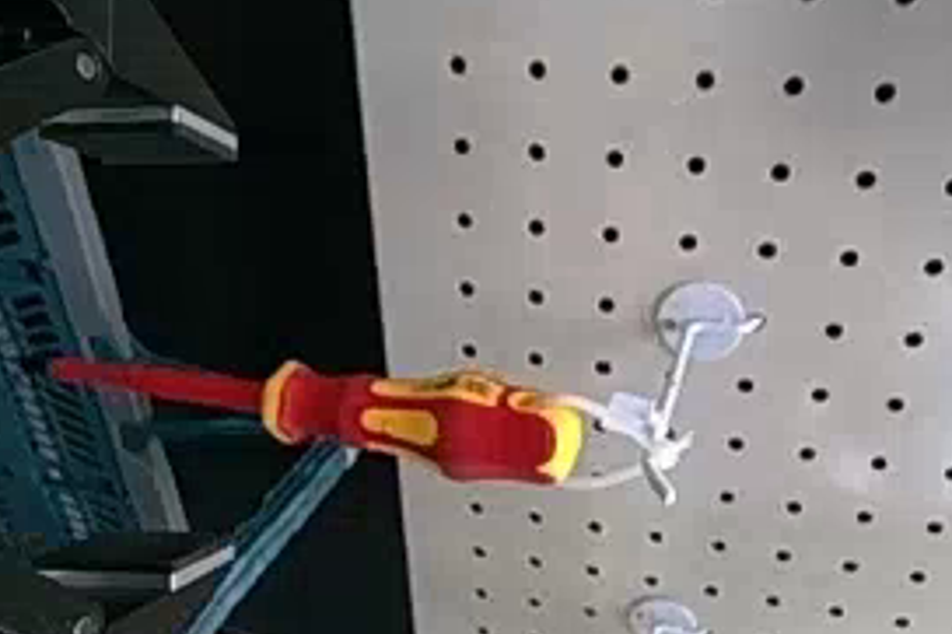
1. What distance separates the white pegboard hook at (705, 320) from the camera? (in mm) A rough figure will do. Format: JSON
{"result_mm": 293}
